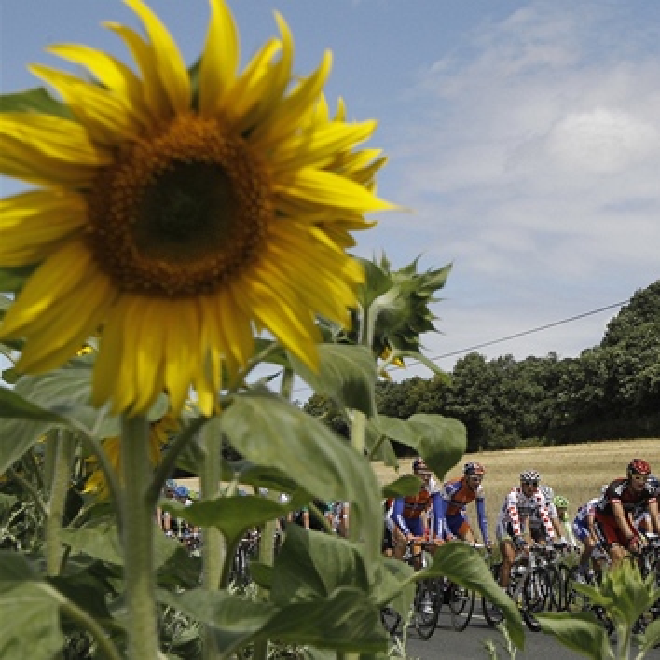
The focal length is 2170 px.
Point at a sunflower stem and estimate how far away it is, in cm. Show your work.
Pixel: (56, 498)
Edge pixels: (51, 577), (62, 431)
Size in pixels = sqrt((62 - 51)^2 + (577 - 431)^2) = 146 px
True size: about 12.7 cm
Distance = focal length * true size / size in pixels = 2170 * 12.7 / 146 = 188.8 cm
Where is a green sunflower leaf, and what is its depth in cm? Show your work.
Pixel: (299, 448)
Edge pixels: (228, 405), (379, 498)
Size in pixels = sqrt((379 - 228)^2 + (498 - 405)^2) = 177 px
True size: about 12.5 cm
Distance = focal length * true size / size in pixels = 2170 * 12.5 / 177 = 153.2 cm
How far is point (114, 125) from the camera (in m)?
1.557
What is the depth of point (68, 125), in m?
1.552
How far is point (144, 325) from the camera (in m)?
1.558
